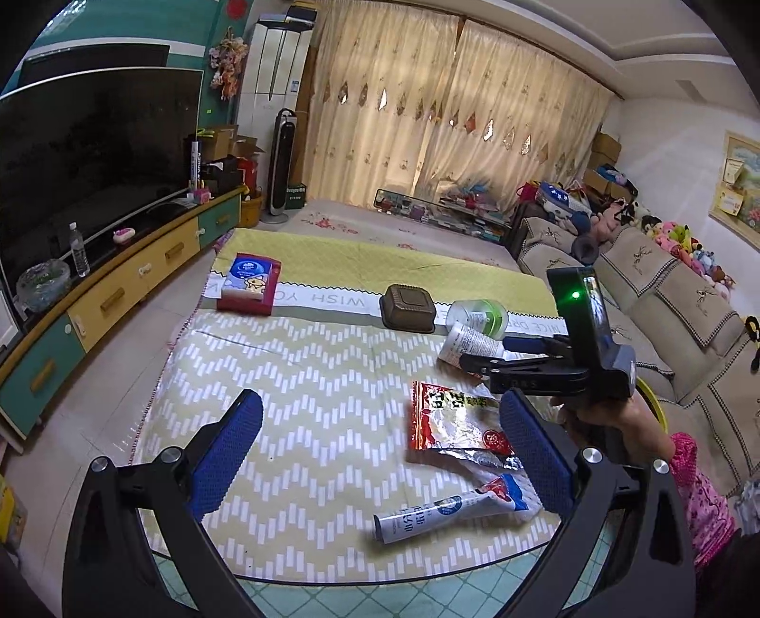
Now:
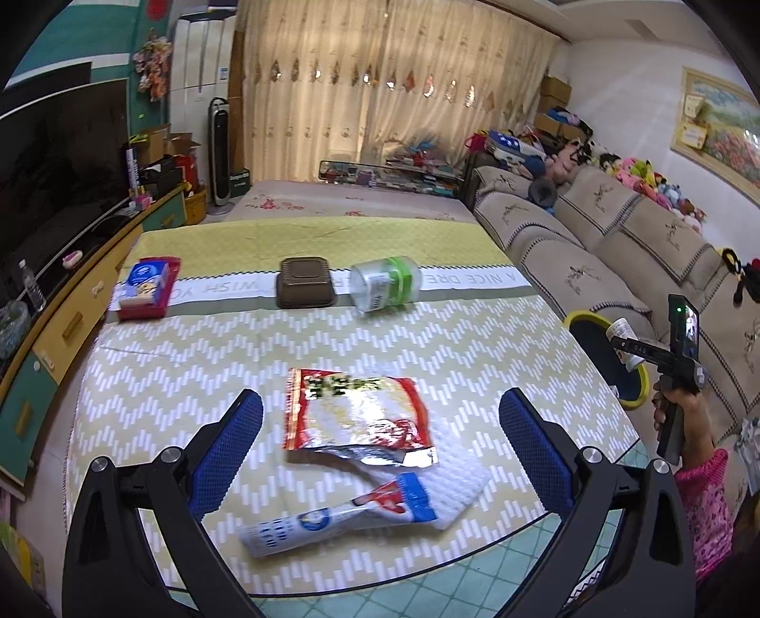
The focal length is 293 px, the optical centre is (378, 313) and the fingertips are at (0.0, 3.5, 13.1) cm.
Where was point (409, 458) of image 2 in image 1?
[507, 462]
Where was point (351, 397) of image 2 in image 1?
[466, 410]
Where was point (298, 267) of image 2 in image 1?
[406, 294]
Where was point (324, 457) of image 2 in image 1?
[439, 459]
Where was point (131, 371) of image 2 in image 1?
[236, 361]
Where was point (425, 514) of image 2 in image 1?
[521, 504]
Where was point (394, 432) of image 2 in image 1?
[499, 441]
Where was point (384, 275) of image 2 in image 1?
[483, 314]
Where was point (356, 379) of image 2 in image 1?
[468, 396]
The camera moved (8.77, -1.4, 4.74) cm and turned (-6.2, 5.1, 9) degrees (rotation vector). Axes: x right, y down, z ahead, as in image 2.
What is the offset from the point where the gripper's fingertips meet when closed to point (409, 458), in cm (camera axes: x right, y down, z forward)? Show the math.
In image 1: (507, 462)
Lens distortion: too large to triangulate
Depth by eye ≈ 18.7 cm
Right of the camera ≈ 2.1 cm
Down from the camera ≈ 10.1 cm
From the fingertips = (right, down, depth) − fingertips = (2.1, 10.1, 18.7) − (0.0, 3.5, 13.1) = (2.1, 6.6, 5.6) cm
Between the fingers? no
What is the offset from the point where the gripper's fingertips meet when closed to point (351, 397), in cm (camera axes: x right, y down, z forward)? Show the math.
In image 1: (466, 410)
Lens distortion: too large to triangulate
Depth by eye ≈ 21.1 cm
Right of the camera ≈ -2.0 cm
Down from the camera ≈ 6.2 cm
From the fingertips = (right, down, depth) − fingertips = (-2.0, 6.2, 21.1) − (0.0, 3.5, 13.1) = (-2.0, 2.7, 8.0) cm
Between the fingers? no
